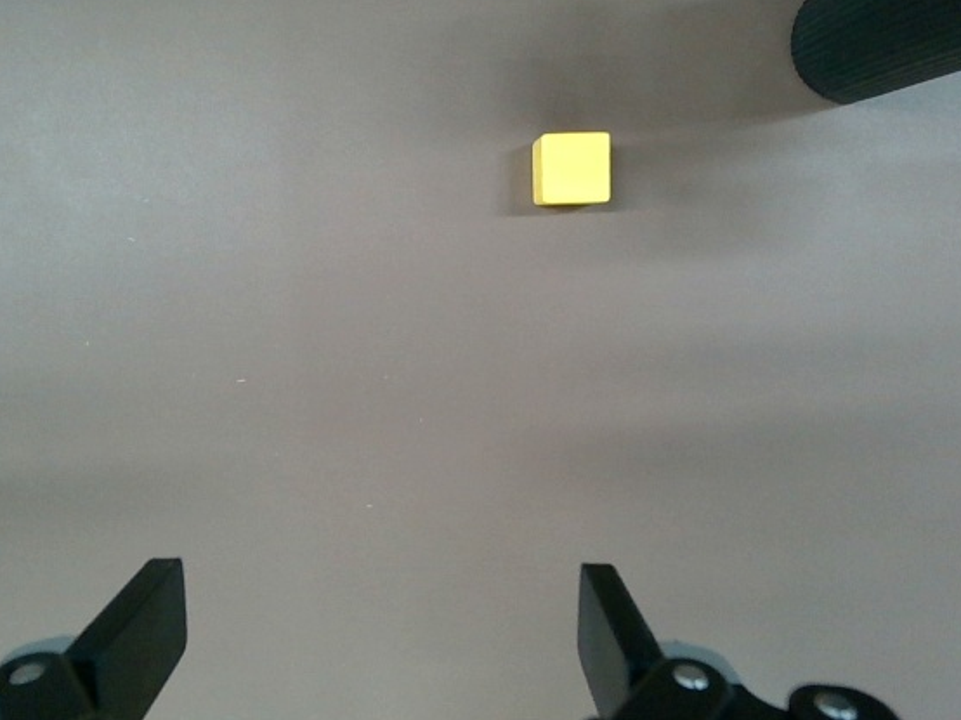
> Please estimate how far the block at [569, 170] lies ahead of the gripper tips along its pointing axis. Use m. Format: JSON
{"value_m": 0.337}
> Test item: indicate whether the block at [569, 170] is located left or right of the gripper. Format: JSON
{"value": "right"}
